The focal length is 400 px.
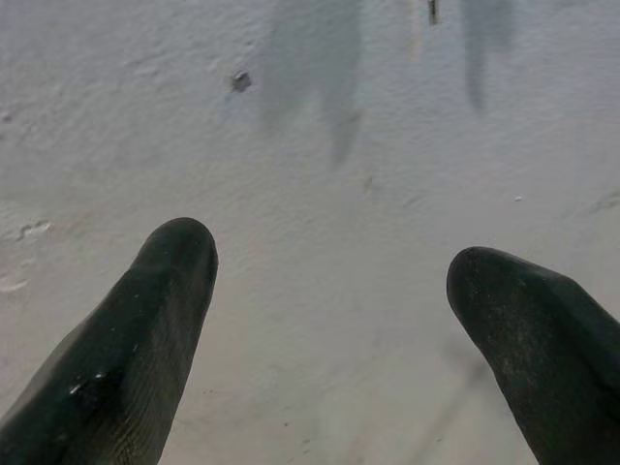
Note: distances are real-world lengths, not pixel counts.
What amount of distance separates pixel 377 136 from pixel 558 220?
15.2 centimetres

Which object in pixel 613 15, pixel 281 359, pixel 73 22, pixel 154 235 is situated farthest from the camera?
pixel 281 359

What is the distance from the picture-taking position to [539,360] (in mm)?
71

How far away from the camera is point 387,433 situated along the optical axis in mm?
337

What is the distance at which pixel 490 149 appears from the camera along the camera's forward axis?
0.20 meters

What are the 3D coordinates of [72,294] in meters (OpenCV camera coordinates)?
(-0.104, 0.028, 0.171)

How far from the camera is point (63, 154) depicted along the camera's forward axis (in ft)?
0.46

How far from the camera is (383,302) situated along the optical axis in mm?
241

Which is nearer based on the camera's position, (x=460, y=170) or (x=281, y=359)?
(x=460, y=170)

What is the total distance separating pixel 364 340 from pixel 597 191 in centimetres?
17.5

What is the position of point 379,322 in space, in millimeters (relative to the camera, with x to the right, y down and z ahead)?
(44, 58, 250)

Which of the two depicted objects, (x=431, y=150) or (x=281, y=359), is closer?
(x=431, y=150)

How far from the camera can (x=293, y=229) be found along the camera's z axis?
0.19 m

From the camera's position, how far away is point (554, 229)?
0.25 meters

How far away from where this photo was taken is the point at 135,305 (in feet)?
0.21

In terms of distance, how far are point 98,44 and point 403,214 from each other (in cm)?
15.3

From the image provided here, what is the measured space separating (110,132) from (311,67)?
78 millimetres

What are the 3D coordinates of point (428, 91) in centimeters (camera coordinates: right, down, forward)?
(5.3, -6.2, 17.3)

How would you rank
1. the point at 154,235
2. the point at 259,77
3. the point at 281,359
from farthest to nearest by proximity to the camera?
the point at 281,359
the point at 259,77
the point at 154,235

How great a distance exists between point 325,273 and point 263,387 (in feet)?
0.31

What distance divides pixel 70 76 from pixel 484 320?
14.2 cm

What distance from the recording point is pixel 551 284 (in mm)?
73

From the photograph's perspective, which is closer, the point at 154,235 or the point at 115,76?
the point at 154,235
